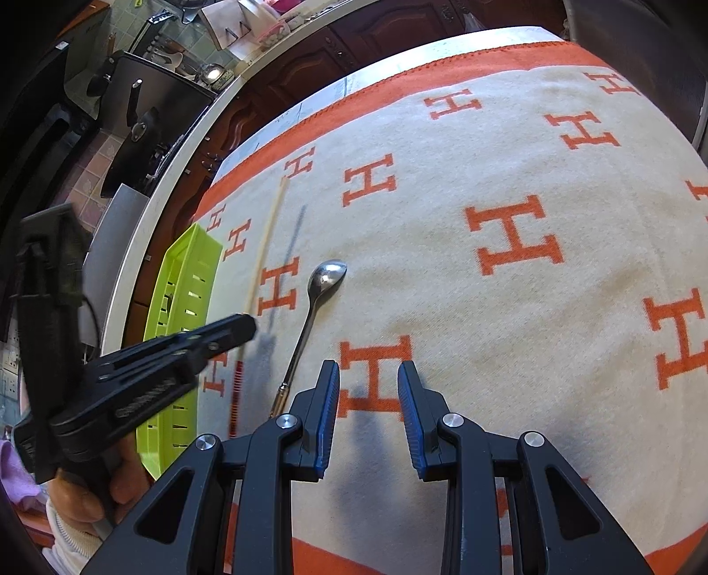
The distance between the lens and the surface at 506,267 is 12.6 centimetres.
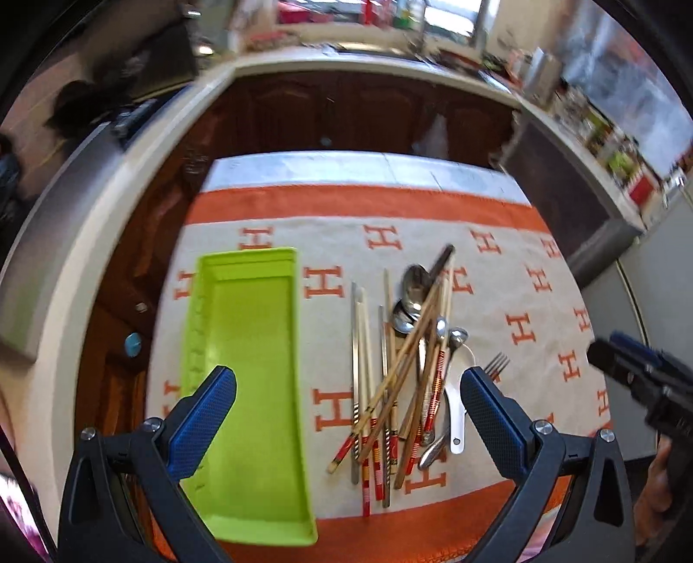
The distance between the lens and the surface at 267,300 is 30.1 centimetres.
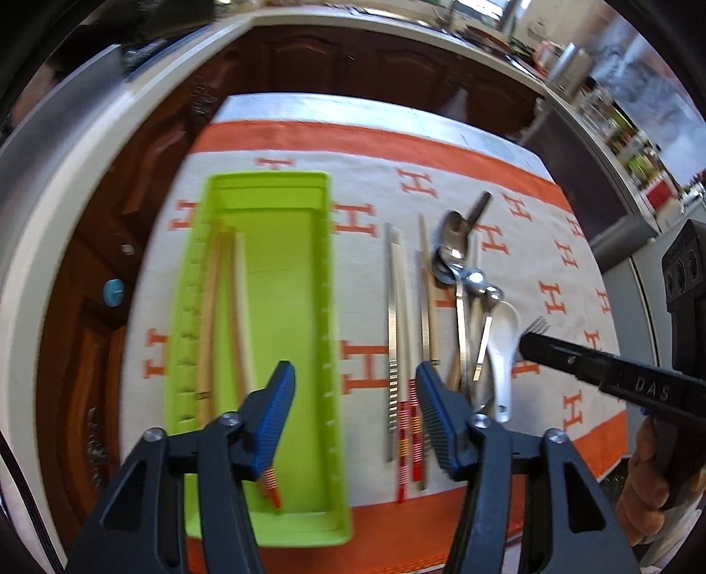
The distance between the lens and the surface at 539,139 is 72.7 centimetres.
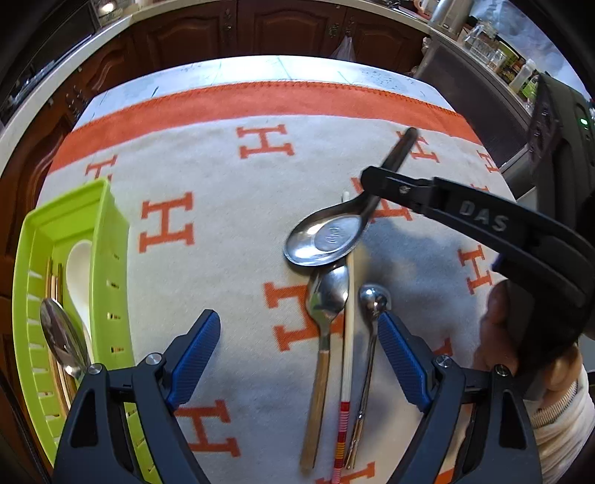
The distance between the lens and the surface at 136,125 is 18.0 centimetres.
